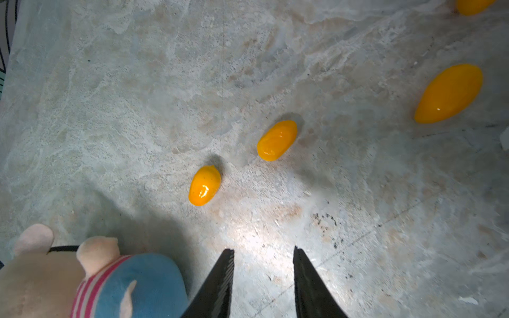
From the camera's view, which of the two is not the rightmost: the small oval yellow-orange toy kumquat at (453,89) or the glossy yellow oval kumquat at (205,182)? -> The glossy yellow oval kumquat
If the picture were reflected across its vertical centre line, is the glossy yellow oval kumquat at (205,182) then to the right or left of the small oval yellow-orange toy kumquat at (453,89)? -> Right
